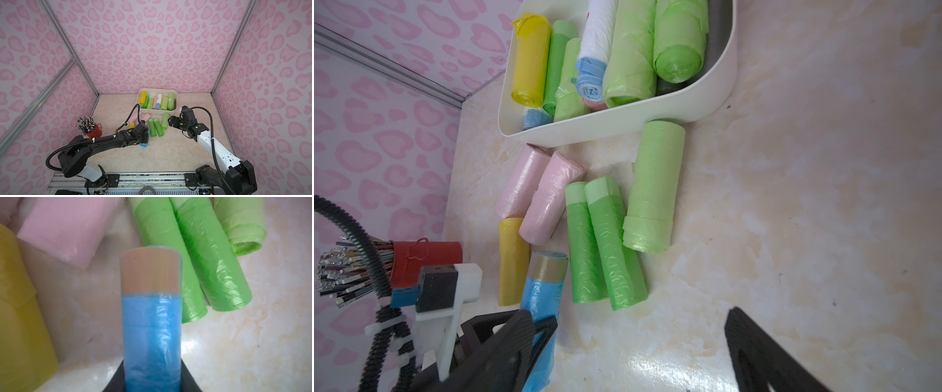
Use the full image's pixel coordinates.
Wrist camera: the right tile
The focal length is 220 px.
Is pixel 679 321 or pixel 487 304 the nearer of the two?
pixel 679 321

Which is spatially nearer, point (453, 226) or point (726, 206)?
point (726, 206)

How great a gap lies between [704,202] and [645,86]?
133 mm

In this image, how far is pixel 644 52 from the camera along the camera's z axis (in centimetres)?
22.5

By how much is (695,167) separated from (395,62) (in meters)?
0.821

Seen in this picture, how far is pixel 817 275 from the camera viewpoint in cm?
18.9

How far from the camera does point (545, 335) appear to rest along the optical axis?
254 millimetres

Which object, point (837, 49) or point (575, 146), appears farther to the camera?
point (575, 146)

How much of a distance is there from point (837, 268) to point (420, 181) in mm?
896

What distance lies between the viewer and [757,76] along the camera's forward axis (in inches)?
9.43

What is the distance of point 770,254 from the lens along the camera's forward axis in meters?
0.209

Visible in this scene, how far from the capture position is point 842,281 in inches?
7.09

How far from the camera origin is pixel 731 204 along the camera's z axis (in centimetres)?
23.3

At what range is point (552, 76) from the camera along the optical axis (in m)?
0.360

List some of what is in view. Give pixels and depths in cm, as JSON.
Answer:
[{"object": "pale green roll", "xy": [653, 186], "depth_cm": 23.6}]

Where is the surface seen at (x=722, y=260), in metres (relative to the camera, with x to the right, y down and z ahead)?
(0.101, 0.062, 0.229)

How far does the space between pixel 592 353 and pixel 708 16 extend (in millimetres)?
387

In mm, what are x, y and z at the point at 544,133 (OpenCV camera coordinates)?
(-118, -86, 322)
